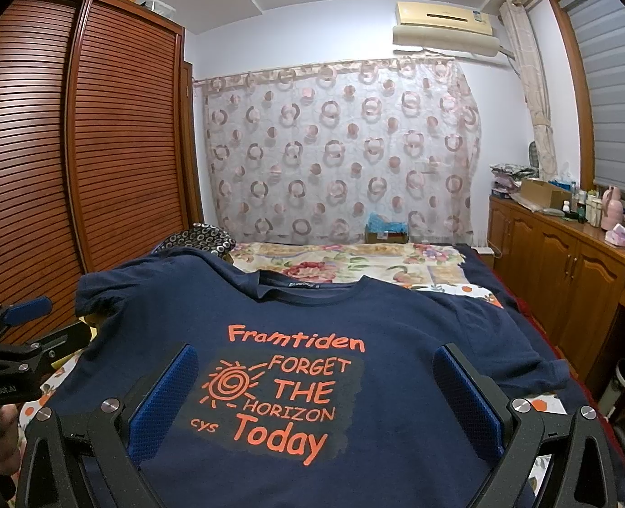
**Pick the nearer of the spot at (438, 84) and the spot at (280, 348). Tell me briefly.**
The spot at (280, 348) is closer.

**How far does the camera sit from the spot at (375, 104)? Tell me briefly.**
The camera is 1.88 m from the spot at (375, 104).

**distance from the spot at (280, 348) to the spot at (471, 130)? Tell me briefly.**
Around 2.20 m.

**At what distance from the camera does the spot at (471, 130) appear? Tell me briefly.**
1.77 m.

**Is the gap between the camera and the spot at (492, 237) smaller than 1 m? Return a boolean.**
False

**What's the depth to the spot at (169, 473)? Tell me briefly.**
It's roughly 0.17 m from the lens.

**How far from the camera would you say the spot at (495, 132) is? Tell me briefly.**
About 1.74 m.

